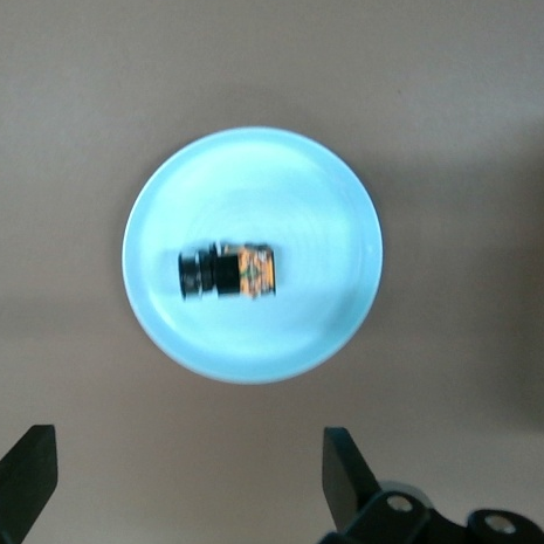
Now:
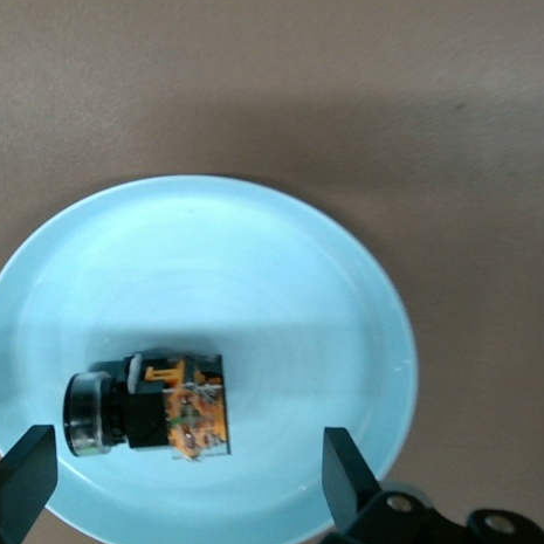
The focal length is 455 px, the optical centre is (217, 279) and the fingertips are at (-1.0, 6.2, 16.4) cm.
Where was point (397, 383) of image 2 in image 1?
[371, 261]
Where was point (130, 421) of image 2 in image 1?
[217, 274]
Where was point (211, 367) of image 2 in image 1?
[262, 246]
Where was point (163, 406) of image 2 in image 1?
[237, 263]
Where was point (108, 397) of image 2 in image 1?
[203, 260]
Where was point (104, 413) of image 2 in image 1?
[202, 271]
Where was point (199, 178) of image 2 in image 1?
[250, 130]
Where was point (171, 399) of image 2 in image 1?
[242, 259]
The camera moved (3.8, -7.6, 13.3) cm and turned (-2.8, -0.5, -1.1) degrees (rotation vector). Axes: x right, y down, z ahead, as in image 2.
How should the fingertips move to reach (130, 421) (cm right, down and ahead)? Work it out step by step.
Match in image 1: (217, 274)
Lens distortion: small
With the camera's turn undone = (217, 274) rotated by (2.8, 0.5, 1.1) degrees = (221, 252)
Shift in y = 252 - 421 = -169 px
Pixels from centre = 252 - 279 = -27 px
Depth = (focal length * move down - pixels from centre * move ahead) / shift = (455 * (-7.6) - (-27) * 13.3) / (-169) = (-3458 - (-359.1)) / (-169) = -3098.9 / (-169) = 18.3 cm
Right of the camera = (x - centre x) * depth / focal length = (130 - 217) * 18.3 / 455 = -3.5 cm
Down from the camera = (y - centre y) * depth / focal length = (421 - 279) * 18.3 / 455 = 5.7 cm
From the fingertips = (right, down, depth) - fingertips = (-3.5, 5.7, 18.3) - (-1.0, 6.2, 16.4) = (-2.5, -0.5, 1.9) cm
Between the fingers? no
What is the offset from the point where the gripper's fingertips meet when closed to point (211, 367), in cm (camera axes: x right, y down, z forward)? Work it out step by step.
Match in image 1: (262, 246)
Lens distortion: small
With the camera's turn undone = (262, 246) rotated by (2.8, 0.5, 1.1) degrees = (267, 224)
Shift in y = 224 - 367 = -143 px
Pixels from centre = 224 - 279 = -55 px
Depth = (focal length * move down - pixels from centre * move ahead) / shift = (455 * (-7.6) - (-55) * 13.3) / (-143) = (-3458 - (-731.5)) / (-143) = -2726.5 / (-143) = 19.1 cm
Right of the camera = (x - centre x) * depth / focal length = (211 - 217) * 19.1 / 455 = -0.3 cm
Down from the camera = (y - centre y) * depth / focal length = (367 - 279) * 19.1 / 455 = 3.7 cm
From the fingertips = (right, down, depth) - fingertips = (-0.3, 3.7, 19.1) - (-1.0, 6.2, 16.4) = (0.7, -2.5, 2.7) cm
Between the fingers? no
